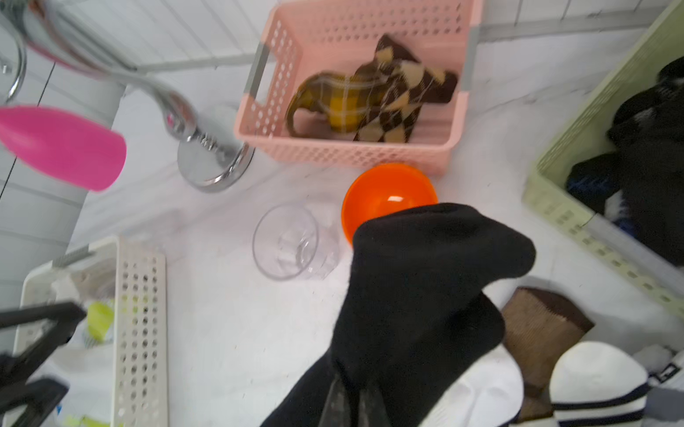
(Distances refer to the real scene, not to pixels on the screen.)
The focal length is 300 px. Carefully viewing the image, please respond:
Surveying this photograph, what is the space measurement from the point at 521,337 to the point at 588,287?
0.09 metres

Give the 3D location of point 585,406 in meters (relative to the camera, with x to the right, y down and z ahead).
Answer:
(0.211, 0.156, 0.241)

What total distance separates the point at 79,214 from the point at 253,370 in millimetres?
567

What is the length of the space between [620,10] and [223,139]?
23.02 inches

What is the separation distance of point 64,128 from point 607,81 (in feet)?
1.88

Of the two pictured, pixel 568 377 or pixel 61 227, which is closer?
pixel 568 377

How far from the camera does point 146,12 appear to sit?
566mm

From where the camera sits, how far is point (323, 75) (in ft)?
1.29

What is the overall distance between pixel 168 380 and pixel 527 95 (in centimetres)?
61.9

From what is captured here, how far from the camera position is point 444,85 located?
0.38 metres

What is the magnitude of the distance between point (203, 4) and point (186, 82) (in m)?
0.15

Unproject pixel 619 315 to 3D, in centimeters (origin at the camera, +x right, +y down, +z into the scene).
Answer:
(27.5, 9.5, 27.7)

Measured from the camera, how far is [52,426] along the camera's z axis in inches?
17.25

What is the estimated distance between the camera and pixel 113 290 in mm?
466

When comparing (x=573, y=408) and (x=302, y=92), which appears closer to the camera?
(x=573, y=408)

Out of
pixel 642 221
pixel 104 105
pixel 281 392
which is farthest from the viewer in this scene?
pixel 104 105

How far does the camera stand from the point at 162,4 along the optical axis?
540 millimetres

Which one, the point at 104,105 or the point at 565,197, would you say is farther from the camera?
the point at 104,105

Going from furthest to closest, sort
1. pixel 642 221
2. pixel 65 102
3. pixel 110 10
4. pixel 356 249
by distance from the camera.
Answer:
1. pixel 65 102
2. pixel 110 10
3. pixel 642 221
4. pixel 356 249

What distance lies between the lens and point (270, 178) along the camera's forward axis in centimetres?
47.9

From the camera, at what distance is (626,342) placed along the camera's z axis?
269mm

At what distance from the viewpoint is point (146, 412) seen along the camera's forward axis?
39.3cm

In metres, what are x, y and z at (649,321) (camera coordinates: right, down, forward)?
(0.296, 0.097, 0.268)
